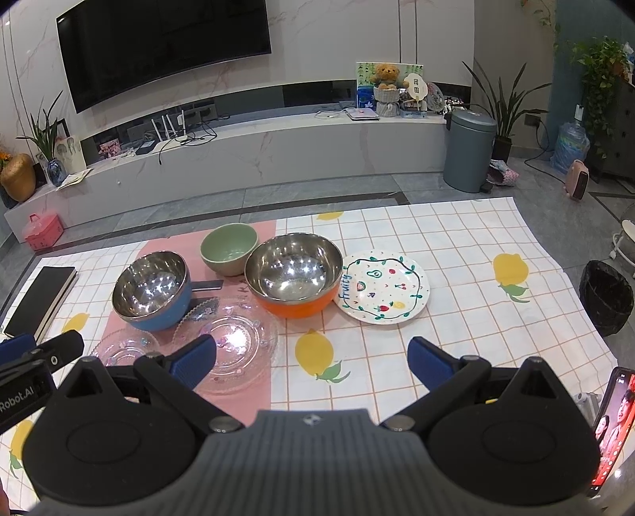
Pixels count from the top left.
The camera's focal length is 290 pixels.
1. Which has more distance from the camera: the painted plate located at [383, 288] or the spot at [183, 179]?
the spot at [183, 179]
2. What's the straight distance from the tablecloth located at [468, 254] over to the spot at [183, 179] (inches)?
56.2 in
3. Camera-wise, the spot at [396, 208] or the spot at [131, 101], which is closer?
the spot at [396, 208]
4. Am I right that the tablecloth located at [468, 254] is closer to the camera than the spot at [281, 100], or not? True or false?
true
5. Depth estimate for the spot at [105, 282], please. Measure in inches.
19.1 in
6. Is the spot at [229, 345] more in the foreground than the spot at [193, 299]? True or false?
true
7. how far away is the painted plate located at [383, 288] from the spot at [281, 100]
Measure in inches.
56.7 in
